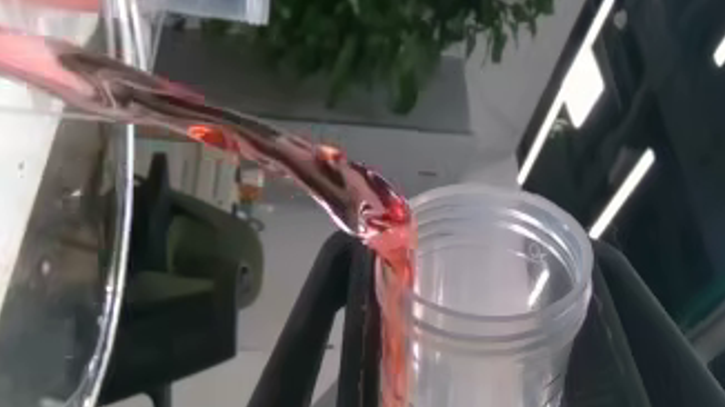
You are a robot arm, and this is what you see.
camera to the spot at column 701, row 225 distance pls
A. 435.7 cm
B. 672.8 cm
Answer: A.
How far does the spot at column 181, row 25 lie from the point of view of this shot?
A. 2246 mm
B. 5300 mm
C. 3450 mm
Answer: C.
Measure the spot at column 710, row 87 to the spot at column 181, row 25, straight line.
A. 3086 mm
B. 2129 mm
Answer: A.
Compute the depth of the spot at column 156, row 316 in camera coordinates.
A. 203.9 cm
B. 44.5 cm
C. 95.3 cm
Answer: C.
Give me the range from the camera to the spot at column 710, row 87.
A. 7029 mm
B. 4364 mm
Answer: B.
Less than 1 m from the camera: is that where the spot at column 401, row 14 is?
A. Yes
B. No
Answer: B.
